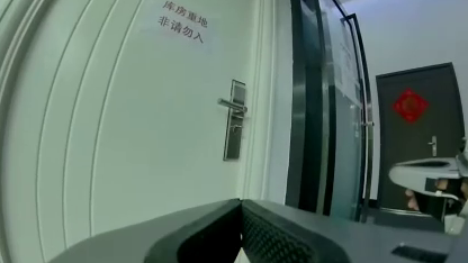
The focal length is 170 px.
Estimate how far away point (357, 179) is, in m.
1.210
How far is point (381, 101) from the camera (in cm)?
308.5
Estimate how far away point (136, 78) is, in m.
0.489
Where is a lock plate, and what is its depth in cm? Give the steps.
Position in the image: (234, 119)
Edges: (231, 83), (235, 160)
Size in pixels = sqrt((235 - 231)^2 + (160 - 83)^2) = 77 px
Real size: about 32.7 cm
Distance = focal length * real size / size in pixels = 170 * 32.7 / 77 = 72.2 cm
